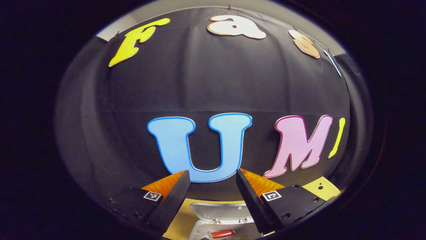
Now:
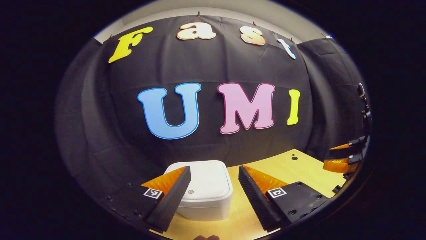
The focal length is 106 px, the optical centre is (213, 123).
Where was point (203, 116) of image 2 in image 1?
[245, 161]
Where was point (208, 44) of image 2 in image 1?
[259, 47]
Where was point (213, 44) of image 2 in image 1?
[266, 48]
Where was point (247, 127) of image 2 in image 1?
[293, 169]
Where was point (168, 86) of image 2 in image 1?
[198, 116]
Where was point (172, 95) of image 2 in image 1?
[203, 131]
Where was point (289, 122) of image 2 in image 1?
[330, 155]
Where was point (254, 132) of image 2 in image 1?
[297, 170]
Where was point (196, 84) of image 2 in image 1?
[245, 116]
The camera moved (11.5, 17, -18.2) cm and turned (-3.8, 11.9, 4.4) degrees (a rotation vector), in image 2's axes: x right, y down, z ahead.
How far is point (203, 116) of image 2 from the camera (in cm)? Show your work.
In image 1: (245, 161)
Lens distortion: too large to triangulate
Estimated depth ≈ 57.1 cm
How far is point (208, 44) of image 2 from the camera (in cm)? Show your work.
In image 1: (259, 47)
Lens distortion: too large to triangulate
Estimated depth ≈ 45.5 cm
